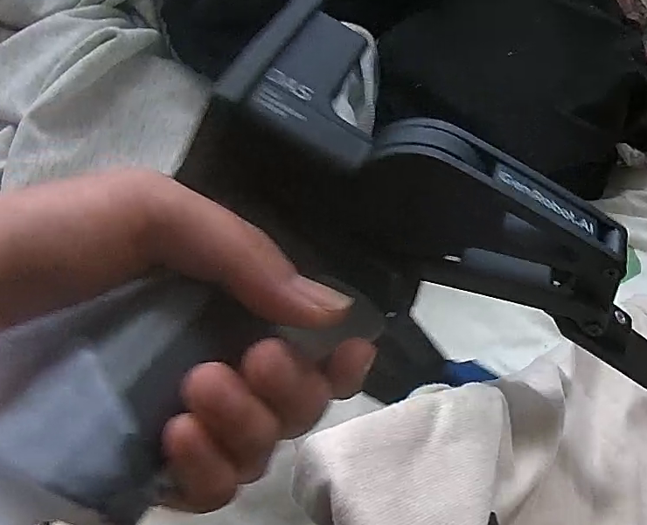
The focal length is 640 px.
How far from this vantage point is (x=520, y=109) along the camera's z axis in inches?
14.95

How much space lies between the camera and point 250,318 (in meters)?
0.20

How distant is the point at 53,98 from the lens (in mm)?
366

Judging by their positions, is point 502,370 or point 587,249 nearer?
point 587,249

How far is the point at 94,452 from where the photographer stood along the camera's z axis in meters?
0.16

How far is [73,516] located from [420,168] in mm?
140

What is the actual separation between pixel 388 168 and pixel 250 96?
5.0 cm

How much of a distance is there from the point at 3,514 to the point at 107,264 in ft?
0.24

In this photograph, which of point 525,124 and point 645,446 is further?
point 525,124

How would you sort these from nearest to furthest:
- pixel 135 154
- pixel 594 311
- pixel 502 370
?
1. pixel 594 311
2. pixel 502 370
3. pixel 135 154

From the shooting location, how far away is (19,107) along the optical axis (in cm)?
38.1

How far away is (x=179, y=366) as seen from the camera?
183 millimetres

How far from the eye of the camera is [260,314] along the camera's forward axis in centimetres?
19.7

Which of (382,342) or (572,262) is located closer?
(572,262)

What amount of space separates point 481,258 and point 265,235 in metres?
0.07

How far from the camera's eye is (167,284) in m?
0.19

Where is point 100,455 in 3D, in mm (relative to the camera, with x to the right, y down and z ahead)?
(-61, 48, 162)

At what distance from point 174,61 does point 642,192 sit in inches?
13.68

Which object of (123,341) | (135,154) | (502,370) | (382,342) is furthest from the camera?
(135,154)

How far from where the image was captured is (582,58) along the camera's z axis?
0.39 meters

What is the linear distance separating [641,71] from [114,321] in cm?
36.2

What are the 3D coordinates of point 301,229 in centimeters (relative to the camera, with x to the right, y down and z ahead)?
(-0.8, -1.1, 21.8)

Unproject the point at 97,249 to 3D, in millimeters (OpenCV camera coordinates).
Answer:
(-65, -6, 181)
